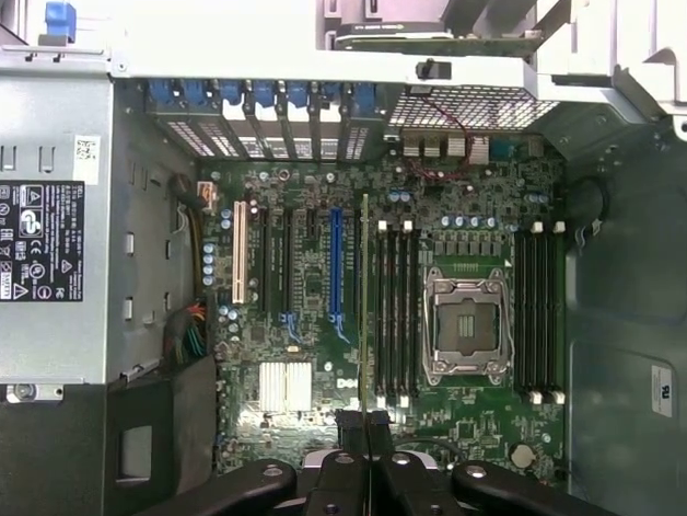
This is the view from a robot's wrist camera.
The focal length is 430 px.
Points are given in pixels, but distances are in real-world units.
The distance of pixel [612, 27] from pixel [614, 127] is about 8.9 inches.
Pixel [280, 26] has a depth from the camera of 15.8 inches.
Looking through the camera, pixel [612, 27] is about 16.6 inches away.
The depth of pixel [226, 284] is 14.6 inches.
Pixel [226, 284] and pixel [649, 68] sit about 13.0 inches from each other.
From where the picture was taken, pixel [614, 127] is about 10.7 inches away.
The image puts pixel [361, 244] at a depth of 14.7 inches.
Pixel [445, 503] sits 3.1 inches from the camera.
